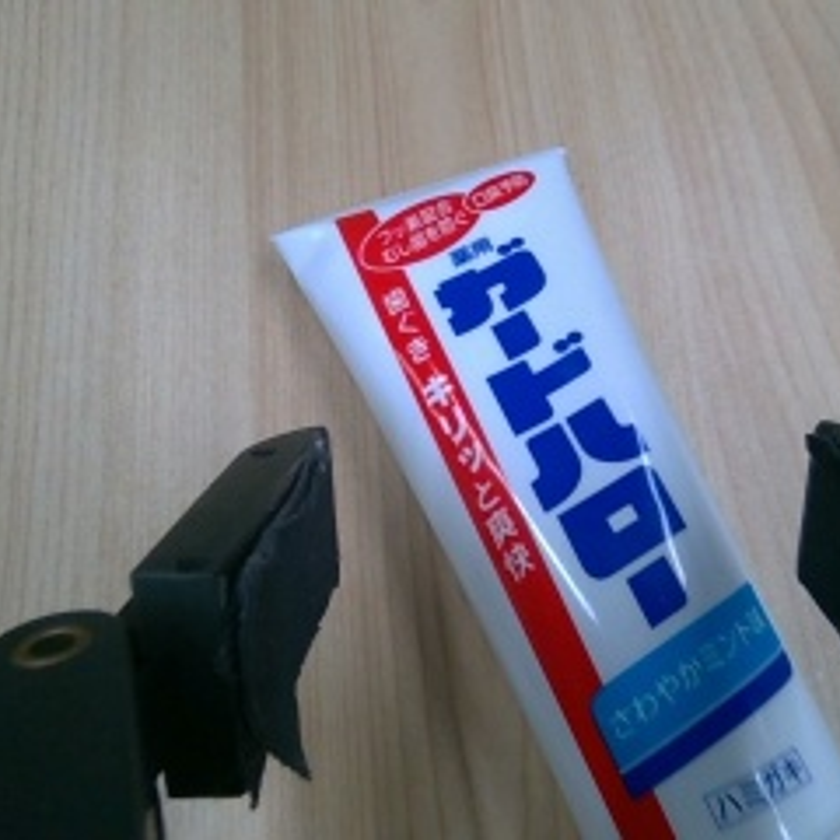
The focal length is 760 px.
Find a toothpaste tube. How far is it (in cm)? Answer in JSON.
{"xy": [554, 526], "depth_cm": 11.3}
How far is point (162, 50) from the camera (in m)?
0.17
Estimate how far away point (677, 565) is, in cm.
11.2
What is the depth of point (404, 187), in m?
0.16
